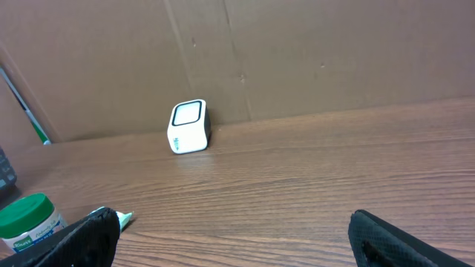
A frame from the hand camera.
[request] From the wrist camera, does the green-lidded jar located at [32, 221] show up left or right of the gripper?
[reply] left
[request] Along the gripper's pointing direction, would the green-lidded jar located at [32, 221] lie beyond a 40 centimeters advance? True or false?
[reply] false
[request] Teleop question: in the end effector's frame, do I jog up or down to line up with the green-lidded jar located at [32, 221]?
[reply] down
